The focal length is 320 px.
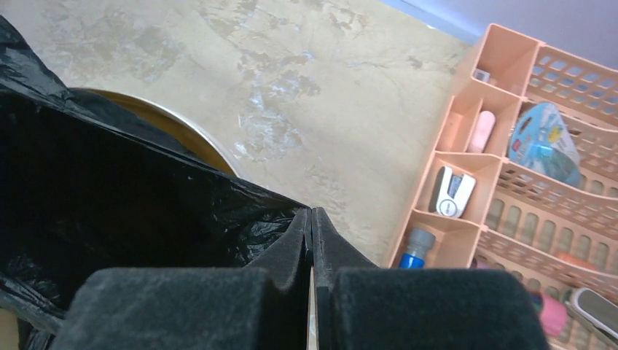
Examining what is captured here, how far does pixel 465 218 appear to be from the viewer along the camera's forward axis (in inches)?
14.34

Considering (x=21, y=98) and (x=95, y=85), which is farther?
(x=95, y=85)

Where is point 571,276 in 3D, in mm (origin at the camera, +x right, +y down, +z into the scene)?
(289, 108, 351)

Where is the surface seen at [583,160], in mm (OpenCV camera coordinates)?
(354, -26, 412)

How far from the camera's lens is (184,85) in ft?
1.47

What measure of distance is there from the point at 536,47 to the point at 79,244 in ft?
1.63

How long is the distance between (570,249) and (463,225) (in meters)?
0.18

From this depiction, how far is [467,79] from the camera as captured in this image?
37.3 cm

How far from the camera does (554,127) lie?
35.8cm

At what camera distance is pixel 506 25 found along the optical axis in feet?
1.48

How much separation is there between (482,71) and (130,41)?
510 mm

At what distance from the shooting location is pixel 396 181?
424 mm

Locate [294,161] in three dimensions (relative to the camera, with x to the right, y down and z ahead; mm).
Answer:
(-27, -25, 427)

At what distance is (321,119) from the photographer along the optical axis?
1.447ft

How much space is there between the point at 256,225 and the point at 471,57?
0.37 meters

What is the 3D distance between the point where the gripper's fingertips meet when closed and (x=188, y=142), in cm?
9.3

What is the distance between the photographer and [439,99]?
1.485ft

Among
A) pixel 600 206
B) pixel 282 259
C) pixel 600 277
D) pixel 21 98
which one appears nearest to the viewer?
pixel 282 259

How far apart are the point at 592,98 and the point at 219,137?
1.634ft

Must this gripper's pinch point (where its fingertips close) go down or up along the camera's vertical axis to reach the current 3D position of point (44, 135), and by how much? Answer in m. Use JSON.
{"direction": "up", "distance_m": 0.042}

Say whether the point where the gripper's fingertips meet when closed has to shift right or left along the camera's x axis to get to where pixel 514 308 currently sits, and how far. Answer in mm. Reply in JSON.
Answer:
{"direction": "right", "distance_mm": 22}

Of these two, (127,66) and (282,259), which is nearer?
(282,259)

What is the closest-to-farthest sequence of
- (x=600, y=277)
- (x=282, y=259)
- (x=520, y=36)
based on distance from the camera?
(x=282, y=259)
(x=600, y=277)
(x=520, y=36)

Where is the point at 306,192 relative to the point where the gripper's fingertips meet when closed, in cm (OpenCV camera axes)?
(-1.0, 0.1, 26.8)

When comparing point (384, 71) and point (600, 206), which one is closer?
point (600, 206)

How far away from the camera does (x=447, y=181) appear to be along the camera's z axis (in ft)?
1.21

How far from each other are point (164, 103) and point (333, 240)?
424mm
